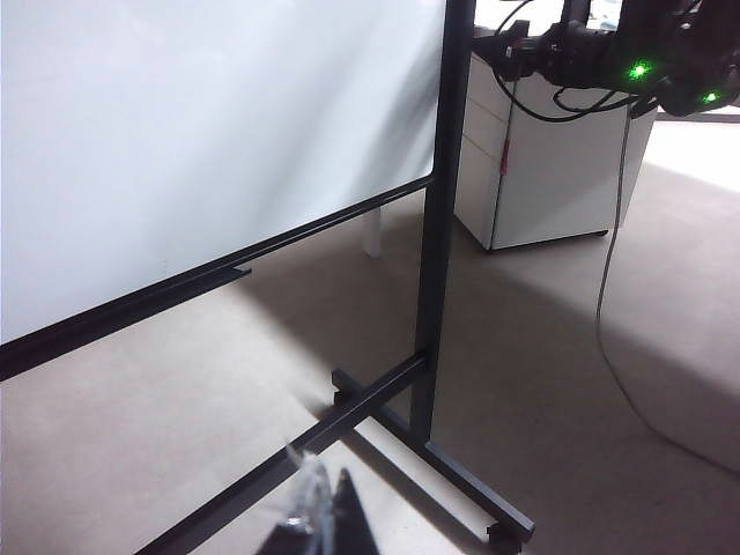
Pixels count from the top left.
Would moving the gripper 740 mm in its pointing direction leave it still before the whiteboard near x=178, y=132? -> No
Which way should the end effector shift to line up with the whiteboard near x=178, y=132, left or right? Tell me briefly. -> For the whiteboard near x=178, y=132, it's left.
